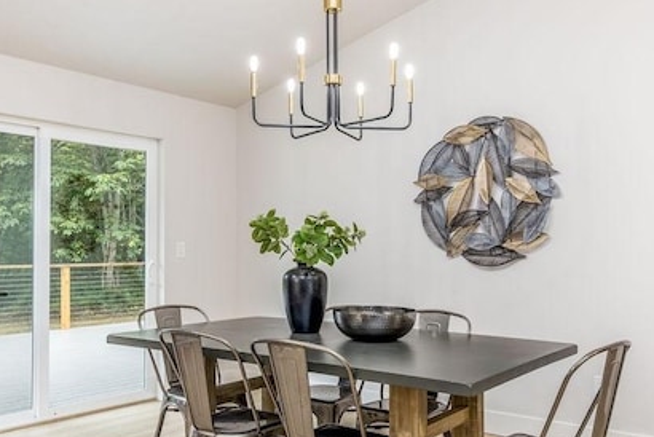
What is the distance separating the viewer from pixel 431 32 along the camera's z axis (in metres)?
4.37

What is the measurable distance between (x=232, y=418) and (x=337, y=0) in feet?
5.73

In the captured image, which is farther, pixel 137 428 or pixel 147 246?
pixel 147 246

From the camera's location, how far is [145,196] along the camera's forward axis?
16.2 ft

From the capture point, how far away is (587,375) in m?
3.74

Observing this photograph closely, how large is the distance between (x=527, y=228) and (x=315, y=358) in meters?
1.98

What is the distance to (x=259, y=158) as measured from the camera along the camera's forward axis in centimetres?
535

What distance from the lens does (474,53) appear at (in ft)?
13.7

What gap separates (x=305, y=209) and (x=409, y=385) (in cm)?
301

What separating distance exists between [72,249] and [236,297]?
4.69 feet

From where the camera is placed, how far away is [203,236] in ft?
17.1

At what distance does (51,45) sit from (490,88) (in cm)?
263

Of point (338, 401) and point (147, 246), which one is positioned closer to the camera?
point (338, 401)

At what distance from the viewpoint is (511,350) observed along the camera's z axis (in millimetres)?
2602

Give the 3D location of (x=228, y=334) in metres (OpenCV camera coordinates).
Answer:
(-0.45, 0.53, 3.05)

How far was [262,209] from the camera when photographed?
5299 millimetres

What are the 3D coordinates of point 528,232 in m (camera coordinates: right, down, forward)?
(1.17, 0.08, 3.89)

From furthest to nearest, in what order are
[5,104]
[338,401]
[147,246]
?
[147,246] → [5,104] → [338,401]

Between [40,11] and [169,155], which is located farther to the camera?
[169,155]

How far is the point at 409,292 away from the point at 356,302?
45 cm

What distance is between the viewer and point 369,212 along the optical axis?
15.1ft

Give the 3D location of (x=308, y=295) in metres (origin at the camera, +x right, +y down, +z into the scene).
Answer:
(-0.08, 0.35, 2.99)

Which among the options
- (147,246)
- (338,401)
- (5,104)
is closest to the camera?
(338,401)
